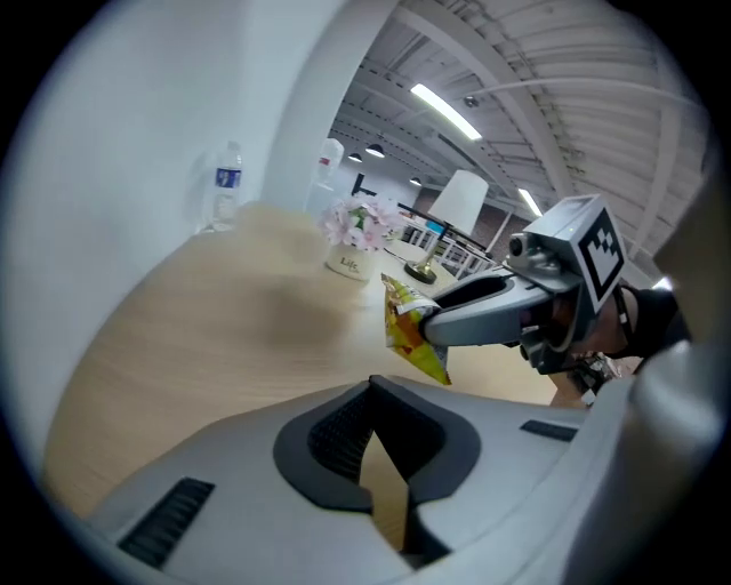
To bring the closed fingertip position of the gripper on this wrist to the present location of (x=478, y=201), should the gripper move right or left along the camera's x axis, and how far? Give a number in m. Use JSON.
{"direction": "right", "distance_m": 0.336}

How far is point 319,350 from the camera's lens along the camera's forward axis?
22.1 cm

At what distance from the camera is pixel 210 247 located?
0.296m

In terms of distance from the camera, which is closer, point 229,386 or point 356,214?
point 229,386

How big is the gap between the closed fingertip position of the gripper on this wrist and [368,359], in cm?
13.9

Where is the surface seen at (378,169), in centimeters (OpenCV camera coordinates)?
(37.0, -399.9, 510.3)

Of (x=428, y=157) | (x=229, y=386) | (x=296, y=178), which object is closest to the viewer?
(x=229, y=386)

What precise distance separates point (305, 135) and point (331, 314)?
1061mm

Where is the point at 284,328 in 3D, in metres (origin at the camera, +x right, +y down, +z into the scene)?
(-0.116, 0.056, 0.227)

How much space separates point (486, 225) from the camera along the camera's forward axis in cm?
461.8

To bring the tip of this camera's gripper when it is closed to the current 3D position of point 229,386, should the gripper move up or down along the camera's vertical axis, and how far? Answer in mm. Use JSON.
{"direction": "down", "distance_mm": 47}

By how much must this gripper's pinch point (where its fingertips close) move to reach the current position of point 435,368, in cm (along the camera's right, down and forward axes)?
(4.7, 1.1, 1.8)

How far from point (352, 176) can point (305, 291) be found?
6.165m

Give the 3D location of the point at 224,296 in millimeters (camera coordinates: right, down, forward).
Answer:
(-220, 12, 221)

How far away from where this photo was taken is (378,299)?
38.4cm

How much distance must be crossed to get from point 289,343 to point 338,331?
7.7 centimetres

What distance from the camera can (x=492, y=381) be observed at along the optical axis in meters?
0.288

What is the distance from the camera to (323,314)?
0.917 feet

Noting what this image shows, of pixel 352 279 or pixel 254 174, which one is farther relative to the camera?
pixel 254 174

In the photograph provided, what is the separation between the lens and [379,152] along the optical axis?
356.8cm

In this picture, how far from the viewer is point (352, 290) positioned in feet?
1.222

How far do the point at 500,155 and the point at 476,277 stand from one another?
446.8 centimetres

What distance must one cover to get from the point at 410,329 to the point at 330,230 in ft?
0.832

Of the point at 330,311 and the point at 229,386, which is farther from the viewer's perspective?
the point at 330,311

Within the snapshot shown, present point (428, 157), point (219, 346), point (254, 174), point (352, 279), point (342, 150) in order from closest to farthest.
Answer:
1. point (219, 346)
2. point (352, 279)
3. point (254, 174)
4. point (342, 150)
5. point (428, 157)

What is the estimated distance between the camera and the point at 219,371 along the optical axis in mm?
141

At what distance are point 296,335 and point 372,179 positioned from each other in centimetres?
630.6
